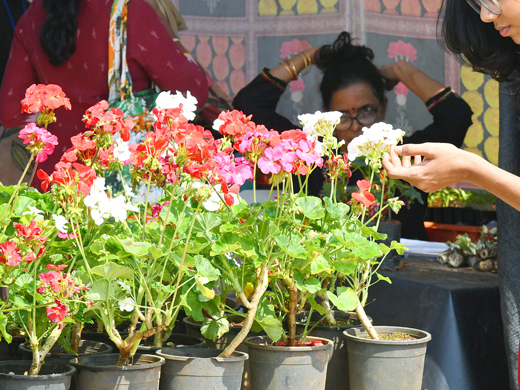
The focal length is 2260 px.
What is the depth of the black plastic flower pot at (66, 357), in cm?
504.6
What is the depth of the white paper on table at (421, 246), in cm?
734.9
